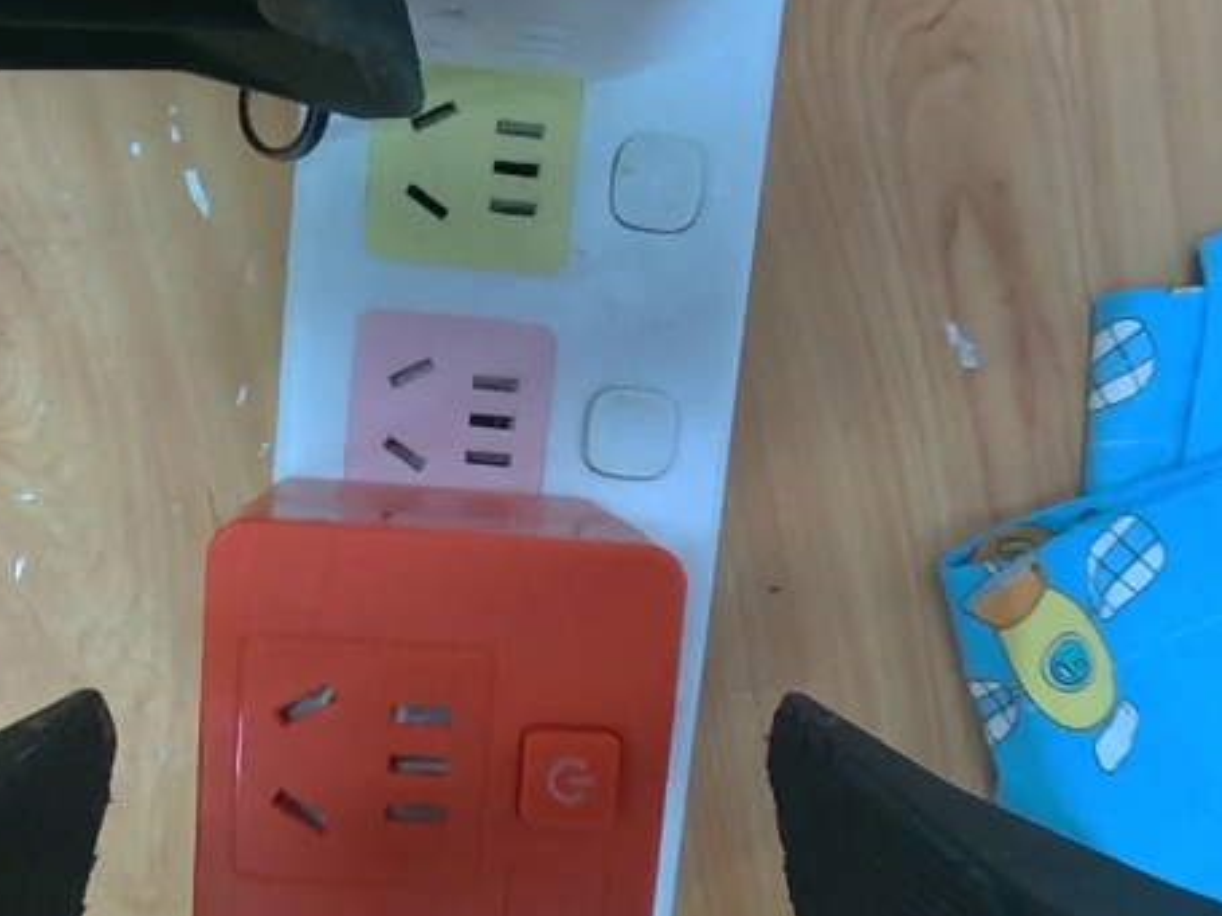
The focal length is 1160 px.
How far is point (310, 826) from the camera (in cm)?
14.4
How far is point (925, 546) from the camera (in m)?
0.238
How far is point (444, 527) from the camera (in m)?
0.143
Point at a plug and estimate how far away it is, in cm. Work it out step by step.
Pixel: (441, 627)
Edges: (202, 724), (669, 743)
Size in the image = √((669 - 202)² + (743 - 724)²) = 467 px
Physical size ≈ 5.8 cm
Distance from the camera = focal length × physical size / size in the image = 1160 × 5.8 / 467 = 14.4 cm
